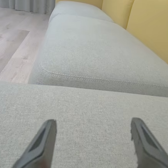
<question>Which is at a greater distance from the camera, point (144, 20) or point (6, 136)?</question>
<answer>Farther: point (144, 20)</answer>
<question>Range to point (98, 57)? Roughly is fine.</question>
<answer>Maybe 0.68 metres.</answer>
<question>is point (120, 130) more distant from the lens than point (67, 156)</question>
<answer>Yes</answer>
<question>Depth of point (77, 74) from the viewer? Roughly is fine.</question>
<answer>Around 0.59 metres.</answer>
<question>Distance of point (67, 156) relative to point (144, 20)? Roughly is fine.</question>
<answer>Somewhere around 1.22 metres.</answer>
<question>Looking at this photo, what's the depth of point (56, 157)? Roughly is fine.</question>
<answer>Somewhere near 0.23 metres.</answer>
<question>Estimate the real-world distance between point (98, 57) and point (6, 136). Roughly is fine.</question>
<answer>0.48 metres</answer>
